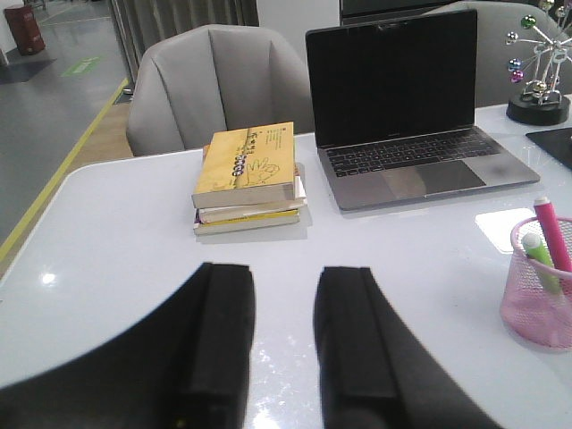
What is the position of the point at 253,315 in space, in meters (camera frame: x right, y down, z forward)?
(-0.008, 0.028, 0.101)

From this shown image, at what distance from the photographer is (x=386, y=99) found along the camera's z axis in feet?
2.609

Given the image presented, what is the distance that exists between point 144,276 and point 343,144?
42.9 cm

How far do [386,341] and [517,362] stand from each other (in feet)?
1.325

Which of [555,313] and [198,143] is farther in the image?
[198,143]

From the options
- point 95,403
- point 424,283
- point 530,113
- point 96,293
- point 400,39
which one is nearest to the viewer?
point 95,403

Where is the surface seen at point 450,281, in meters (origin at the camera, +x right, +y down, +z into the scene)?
(0.189, 0.100, 0.510)

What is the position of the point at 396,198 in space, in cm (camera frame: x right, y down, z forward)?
(16.1, 0.6, 64.6)

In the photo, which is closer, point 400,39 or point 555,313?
point 555,313

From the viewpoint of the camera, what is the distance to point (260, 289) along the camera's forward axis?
1.742 ft

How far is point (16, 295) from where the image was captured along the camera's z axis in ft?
1.865

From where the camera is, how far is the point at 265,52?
3.607 ft

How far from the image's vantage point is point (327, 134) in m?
0.809

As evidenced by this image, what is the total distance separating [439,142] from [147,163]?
21.66 inches

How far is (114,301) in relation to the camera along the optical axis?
54.1cm

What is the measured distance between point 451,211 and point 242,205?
0.296 metres

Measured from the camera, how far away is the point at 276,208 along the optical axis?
0.629m

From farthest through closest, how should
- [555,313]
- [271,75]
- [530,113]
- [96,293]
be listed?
[271,75]
[530,113]
[96,293]
[555,313]

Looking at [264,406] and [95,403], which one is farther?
[264,406]

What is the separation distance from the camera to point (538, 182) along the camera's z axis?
66.1cm

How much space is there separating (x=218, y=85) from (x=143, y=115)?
0.719 ft

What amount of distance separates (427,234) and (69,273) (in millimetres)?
484

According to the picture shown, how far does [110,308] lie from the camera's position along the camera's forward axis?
20.90 inches
